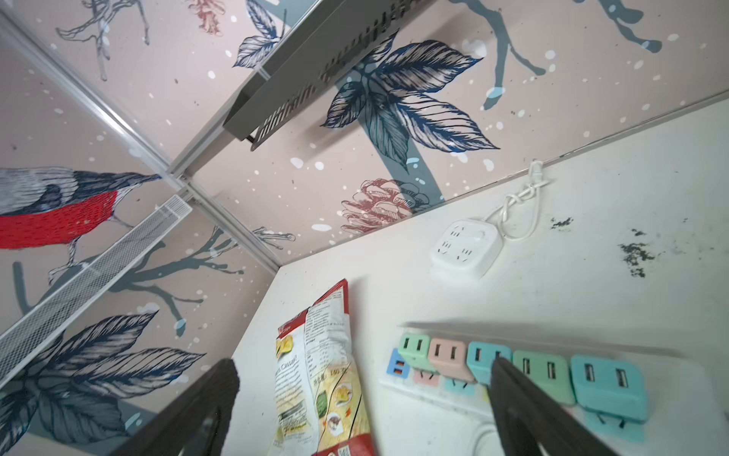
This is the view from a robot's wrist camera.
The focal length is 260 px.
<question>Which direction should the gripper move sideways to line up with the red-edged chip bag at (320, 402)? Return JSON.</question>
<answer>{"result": "left"}</answer>
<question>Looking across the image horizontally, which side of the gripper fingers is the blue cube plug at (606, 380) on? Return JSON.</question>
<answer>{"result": "right"}</answer>
